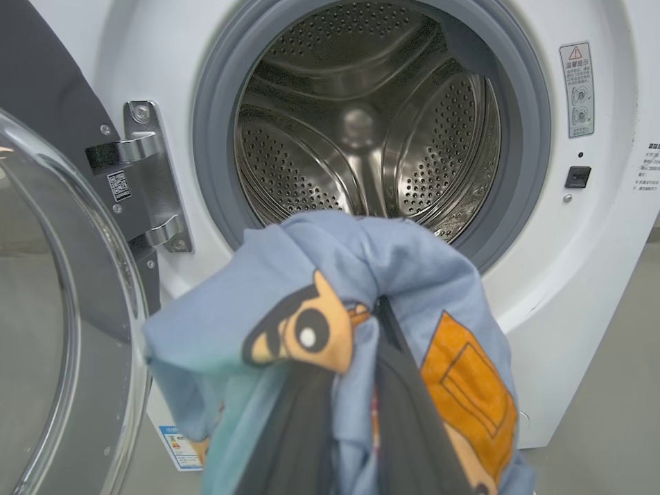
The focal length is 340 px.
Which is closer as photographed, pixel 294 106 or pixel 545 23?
pixel 545 23

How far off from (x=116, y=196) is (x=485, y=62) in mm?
305

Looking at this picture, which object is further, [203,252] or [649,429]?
[649,429]

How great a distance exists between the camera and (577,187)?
0.31 meters

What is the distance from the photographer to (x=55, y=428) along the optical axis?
0.22 meters

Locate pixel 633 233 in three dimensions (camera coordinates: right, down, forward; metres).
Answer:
(0.306, -0.014, 0.312)

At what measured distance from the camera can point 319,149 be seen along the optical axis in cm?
60.7

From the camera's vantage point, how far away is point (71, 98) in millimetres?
212

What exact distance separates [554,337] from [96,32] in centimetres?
51.7

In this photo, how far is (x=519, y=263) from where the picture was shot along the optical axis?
0.35 metres

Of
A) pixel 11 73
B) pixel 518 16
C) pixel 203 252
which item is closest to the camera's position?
pixel 11 73

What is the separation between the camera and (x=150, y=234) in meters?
0.29

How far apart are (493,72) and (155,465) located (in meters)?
0.68

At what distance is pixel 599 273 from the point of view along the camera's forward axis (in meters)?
0.34

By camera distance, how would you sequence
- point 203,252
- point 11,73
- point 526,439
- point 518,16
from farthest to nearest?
1. point 526,439
2. point 203,252
3. point 518,16
4. point 11,73

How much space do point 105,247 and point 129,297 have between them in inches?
1.16

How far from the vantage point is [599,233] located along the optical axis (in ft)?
1.03

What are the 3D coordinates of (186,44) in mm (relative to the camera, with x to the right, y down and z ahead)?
(-104, -147, 252)

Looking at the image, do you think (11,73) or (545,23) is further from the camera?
(545,23)

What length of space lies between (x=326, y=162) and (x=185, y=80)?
369 millimetres

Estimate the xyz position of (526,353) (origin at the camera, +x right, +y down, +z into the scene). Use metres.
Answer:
(0.238, 0.130, 0.396)

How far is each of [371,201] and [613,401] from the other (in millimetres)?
578

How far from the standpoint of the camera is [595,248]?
1.055 ft
